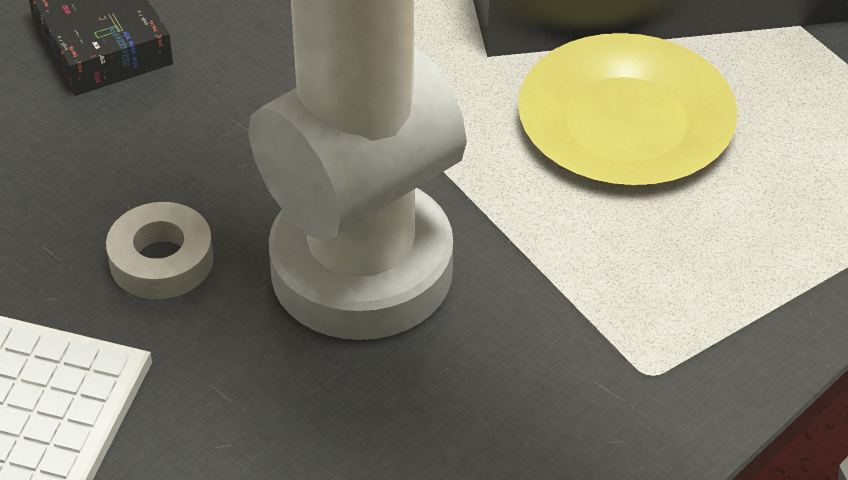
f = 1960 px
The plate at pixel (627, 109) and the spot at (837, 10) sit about 0.2 m from each other.
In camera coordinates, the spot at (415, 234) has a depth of 1.2 m.
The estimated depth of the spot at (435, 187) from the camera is 1.3 m.
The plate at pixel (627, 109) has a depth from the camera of 1.3 m.
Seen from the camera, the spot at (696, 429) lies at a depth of 1.1 m.
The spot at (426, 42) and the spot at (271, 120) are 0.3 m apart.
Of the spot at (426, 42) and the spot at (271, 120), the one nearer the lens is the spot at (271, 120).
